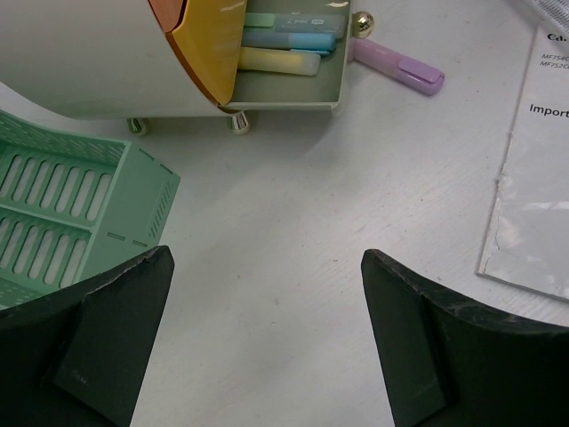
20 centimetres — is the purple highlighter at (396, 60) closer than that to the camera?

No

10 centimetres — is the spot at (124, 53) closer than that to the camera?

No

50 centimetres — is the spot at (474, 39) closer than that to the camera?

Yes

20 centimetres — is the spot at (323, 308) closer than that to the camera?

No

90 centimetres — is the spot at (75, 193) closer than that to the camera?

Yes

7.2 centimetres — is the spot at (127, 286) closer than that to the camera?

No

